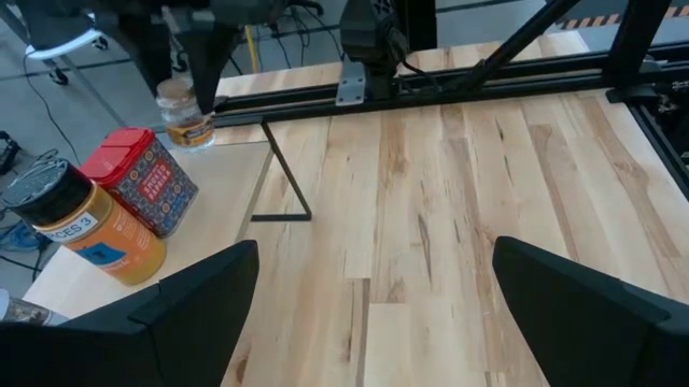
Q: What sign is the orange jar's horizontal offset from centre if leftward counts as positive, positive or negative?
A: positive
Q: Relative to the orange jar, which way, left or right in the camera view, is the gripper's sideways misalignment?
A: right
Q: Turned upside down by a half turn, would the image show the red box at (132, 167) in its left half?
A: no
